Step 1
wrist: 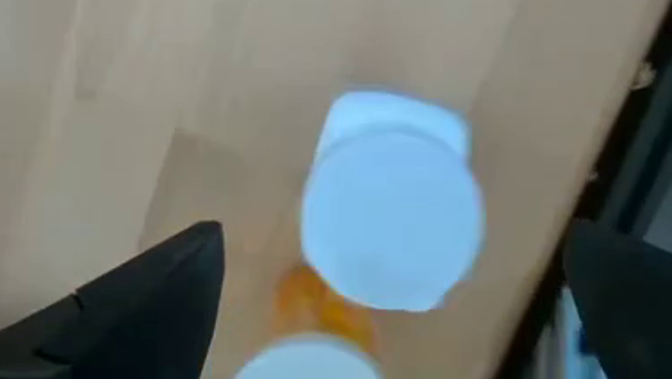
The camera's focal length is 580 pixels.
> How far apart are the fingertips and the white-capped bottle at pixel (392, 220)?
1.4 cm
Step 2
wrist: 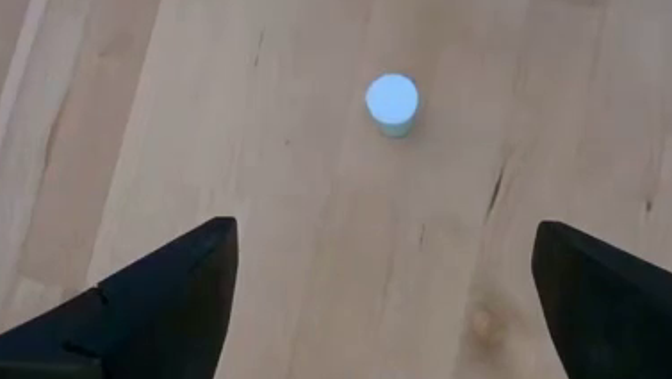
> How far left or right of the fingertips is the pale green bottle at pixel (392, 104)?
right: 1.9 cm
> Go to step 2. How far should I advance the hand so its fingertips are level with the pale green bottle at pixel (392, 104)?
19.4 cm
